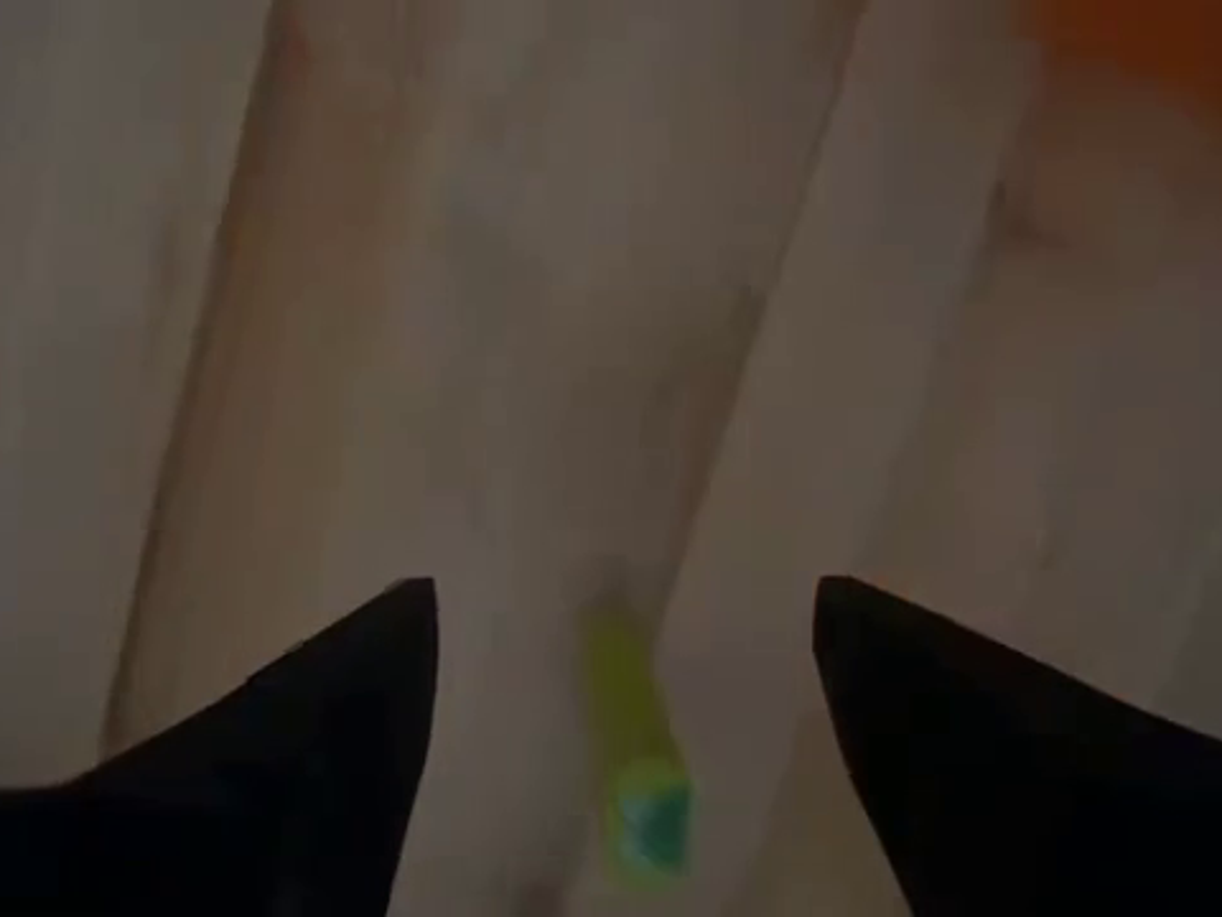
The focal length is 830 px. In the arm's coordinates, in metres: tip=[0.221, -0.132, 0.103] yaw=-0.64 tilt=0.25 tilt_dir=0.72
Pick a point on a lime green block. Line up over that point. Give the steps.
Lime green block: pixel (637, 750)
Spot straight below the gripper: (571, 496)
Offset right in the picture: about 0.008 m
Offset up in the picture: about -0.040 m
Picture right, in the arm's axes = (cos(yaw), sin(yaw)) = (cos(-0.64), sin(-0.64)) = (0.802, -0.597)
Picture up, in the arm's axes = (-sin(yaw), cos(yaw)) = (0.597, 0.802)
Move = offset right * picture right + offset up * picture up = 0.008 * (0.802, -0.597) + (-0.040) * (0.597, 0.802) = (-0.017, -0.037) m
Goal = tip + move = (0.221, -0.132) + (-0.017, -0.037) = (0.204, -0.169) m
Distance to move = sqrt((-0.017)^2 + (-0.037)^2) = 0.041 m
Already lined up (within 0.02 m)? 0.041 >= 0.02, so no
